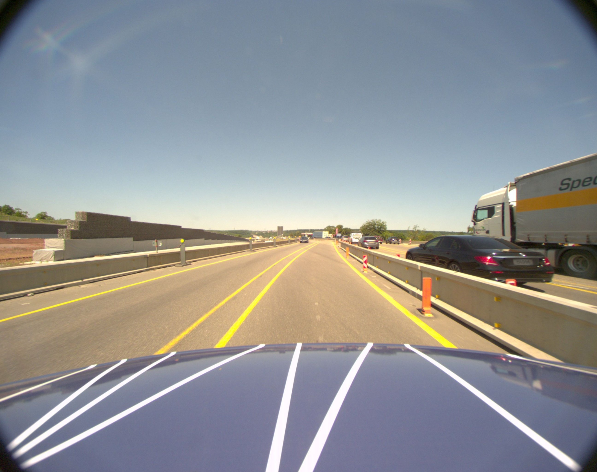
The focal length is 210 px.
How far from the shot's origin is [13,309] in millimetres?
5094

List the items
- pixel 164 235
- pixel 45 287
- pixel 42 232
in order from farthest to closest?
pixel 42 232 > pixel 164 235 > pixel 45 287

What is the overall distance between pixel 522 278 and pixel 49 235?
95504 millimetres

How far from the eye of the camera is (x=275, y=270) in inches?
400

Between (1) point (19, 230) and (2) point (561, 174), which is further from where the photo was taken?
(1) point (19, 230)

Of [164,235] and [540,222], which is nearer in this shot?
[540,222]

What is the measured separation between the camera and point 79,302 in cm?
556

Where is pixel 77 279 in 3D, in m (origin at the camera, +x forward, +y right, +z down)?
(7.01, -7.45, 1.38)

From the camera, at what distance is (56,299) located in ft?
19.6

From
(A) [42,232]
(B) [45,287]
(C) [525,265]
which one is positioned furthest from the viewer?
(A) [42,232]

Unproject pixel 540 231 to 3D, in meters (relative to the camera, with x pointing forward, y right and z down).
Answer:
(8.12, 9.35, -0.29)

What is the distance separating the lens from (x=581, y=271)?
6.93 m

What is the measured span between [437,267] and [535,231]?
4094mm

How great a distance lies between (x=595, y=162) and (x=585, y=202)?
122cm

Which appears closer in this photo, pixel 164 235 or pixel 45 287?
pixel 45 287

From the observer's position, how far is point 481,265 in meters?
5.38

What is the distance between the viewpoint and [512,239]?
9496 millimetres

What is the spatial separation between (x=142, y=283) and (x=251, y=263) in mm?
6036

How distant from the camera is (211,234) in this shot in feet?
261

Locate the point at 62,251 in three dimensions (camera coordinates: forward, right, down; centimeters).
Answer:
(2019, -2283, 129)

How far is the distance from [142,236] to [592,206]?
145 feet

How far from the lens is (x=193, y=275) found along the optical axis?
9.19m

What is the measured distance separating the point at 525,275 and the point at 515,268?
0.83 feet
